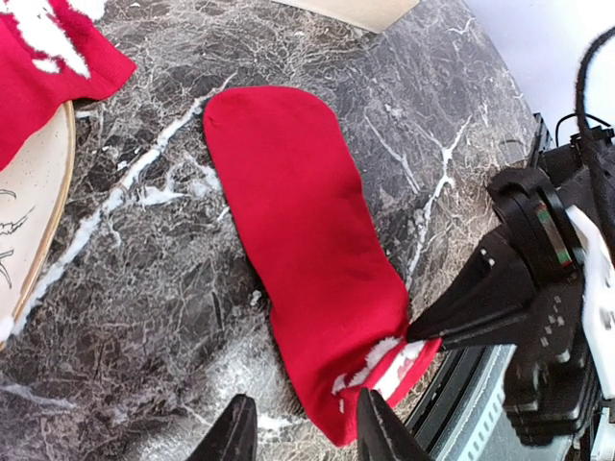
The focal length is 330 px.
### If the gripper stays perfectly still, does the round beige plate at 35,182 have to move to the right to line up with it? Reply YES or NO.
YES

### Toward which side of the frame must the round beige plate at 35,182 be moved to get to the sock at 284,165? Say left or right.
right

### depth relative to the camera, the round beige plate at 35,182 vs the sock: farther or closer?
closer

